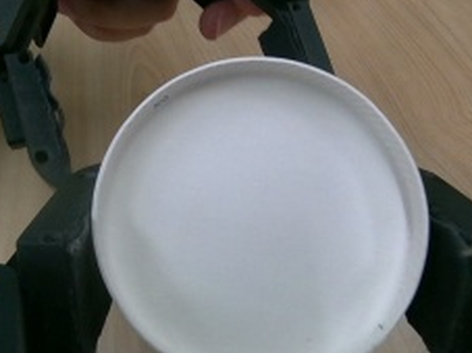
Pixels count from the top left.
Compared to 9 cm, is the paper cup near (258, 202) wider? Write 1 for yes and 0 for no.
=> 0
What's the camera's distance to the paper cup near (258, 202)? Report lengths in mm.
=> 77 mm
